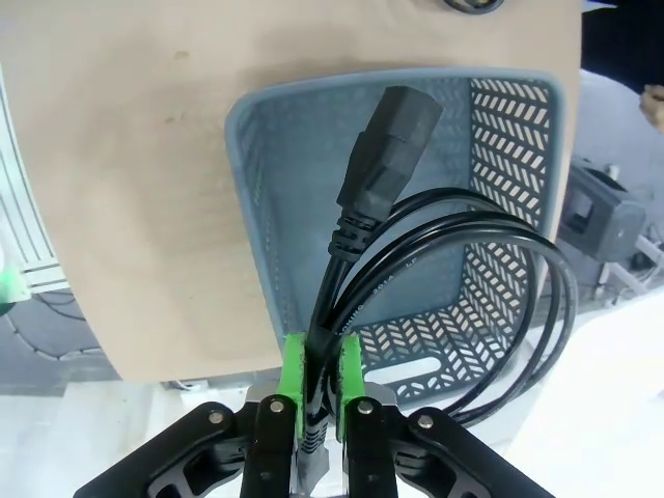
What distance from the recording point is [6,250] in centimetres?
45.4

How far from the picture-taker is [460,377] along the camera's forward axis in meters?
0.368

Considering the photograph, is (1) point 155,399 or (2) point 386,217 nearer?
(2) point 386,217

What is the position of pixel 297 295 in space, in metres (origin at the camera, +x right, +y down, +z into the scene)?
(-0.039, 0.041, 0.405)

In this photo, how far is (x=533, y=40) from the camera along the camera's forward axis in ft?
0.978

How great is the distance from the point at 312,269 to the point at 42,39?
0.362 meters

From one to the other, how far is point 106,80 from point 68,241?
0.174m

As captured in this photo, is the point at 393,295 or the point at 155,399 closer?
the point at 393,295

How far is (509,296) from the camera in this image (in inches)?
13.45

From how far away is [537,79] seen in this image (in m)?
0.201

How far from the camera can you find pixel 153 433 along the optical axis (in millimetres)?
1275

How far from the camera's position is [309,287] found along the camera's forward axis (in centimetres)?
40.5

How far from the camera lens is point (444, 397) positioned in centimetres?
35.7

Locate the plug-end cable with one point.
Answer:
(385, 155)

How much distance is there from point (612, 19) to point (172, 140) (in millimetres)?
795

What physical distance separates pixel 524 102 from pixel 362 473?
27.9cm

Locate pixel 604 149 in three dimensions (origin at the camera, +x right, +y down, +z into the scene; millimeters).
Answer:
(1228, -487, 1342)

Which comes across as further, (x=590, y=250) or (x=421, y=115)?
(x=590, y=250)
